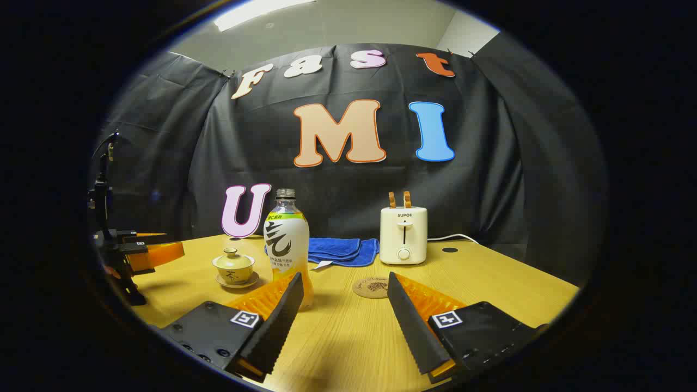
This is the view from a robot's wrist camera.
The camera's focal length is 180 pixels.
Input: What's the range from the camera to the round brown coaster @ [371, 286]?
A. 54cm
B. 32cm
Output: B. 32cm
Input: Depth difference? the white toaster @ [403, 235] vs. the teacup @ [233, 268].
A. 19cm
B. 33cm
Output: A. 19cm
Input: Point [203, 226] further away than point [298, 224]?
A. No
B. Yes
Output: B. Yes
